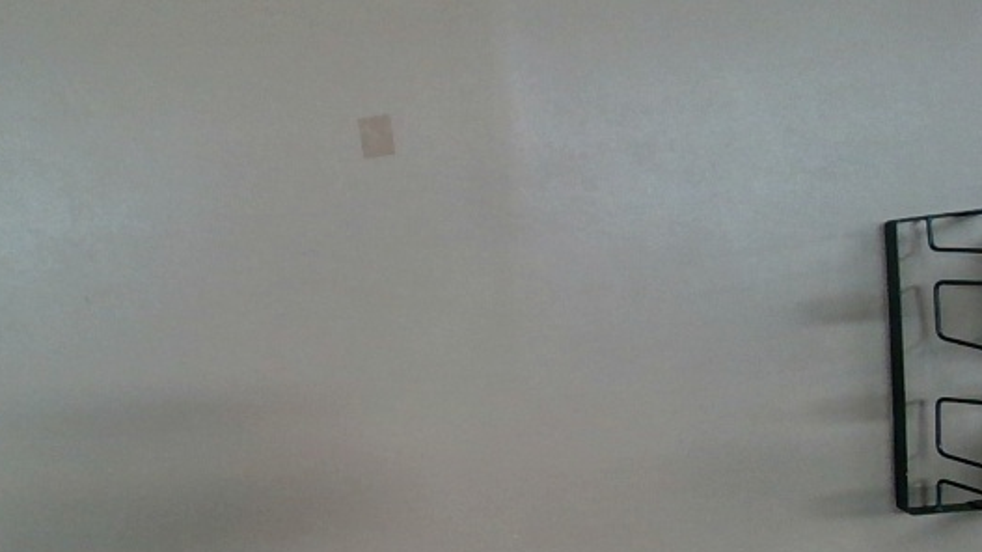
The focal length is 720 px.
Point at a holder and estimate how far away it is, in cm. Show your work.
Location: (947, 360)
Edges: (950, 213), (950, 511)
Size in the image = 511 - 213 = 298 px
Physical size: about 22.8 cm
Depth = focal length * physical size / size in the image = 720 * 22.8 / 298 = 55.1 cm
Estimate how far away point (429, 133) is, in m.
0.536
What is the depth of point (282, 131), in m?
0.537
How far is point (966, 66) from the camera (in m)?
0.528
